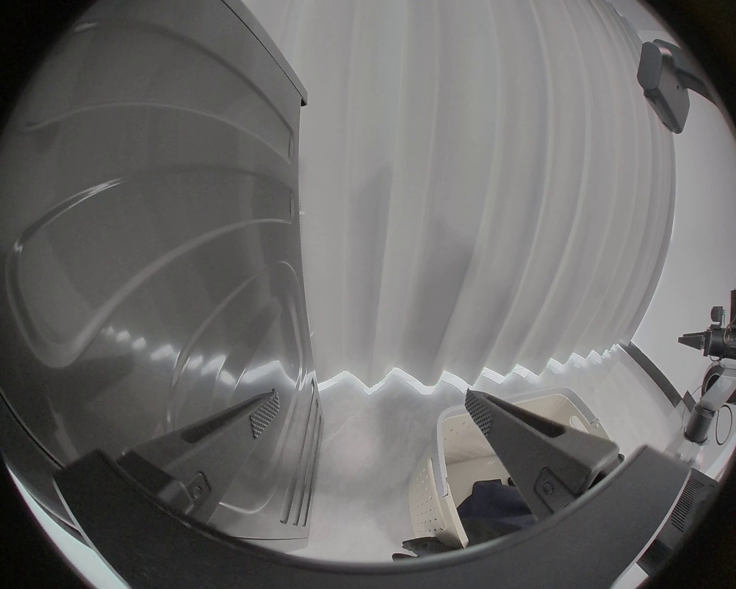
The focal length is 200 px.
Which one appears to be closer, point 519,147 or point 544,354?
point 519,147

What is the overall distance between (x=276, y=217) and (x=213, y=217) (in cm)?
11.3

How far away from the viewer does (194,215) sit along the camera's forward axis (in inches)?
3.64

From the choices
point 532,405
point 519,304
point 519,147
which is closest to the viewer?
point 532,405

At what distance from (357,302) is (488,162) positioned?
0.512m

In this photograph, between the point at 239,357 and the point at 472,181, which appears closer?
the point at 239,357

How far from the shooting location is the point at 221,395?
0.121 metres

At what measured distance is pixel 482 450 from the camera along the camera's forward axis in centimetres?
42.7

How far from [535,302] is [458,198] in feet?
1.615

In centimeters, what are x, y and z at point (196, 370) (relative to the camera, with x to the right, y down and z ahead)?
(-11.0, 4.9, 9.8)

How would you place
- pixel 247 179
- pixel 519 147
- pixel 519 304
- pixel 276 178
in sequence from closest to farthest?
pixel 247 179
pixel 276 178
pixel 519 147
pixel 519 304

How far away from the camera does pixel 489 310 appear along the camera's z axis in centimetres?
59.4

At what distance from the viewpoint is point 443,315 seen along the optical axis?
592mm

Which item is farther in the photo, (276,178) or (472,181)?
(472,181)

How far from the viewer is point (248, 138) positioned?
129mm

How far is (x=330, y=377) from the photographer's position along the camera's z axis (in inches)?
28.67

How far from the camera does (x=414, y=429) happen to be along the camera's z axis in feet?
1.910

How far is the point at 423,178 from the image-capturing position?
467 millimetres

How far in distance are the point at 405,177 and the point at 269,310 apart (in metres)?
0.401

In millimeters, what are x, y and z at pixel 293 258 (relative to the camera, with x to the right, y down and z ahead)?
(-111, -54, 287)

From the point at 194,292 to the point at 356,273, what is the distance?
0.471 m

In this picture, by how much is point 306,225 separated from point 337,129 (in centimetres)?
25.0

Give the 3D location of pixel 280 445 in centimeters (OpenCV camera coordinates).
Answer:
(-11.9, 20.5, 21.8)
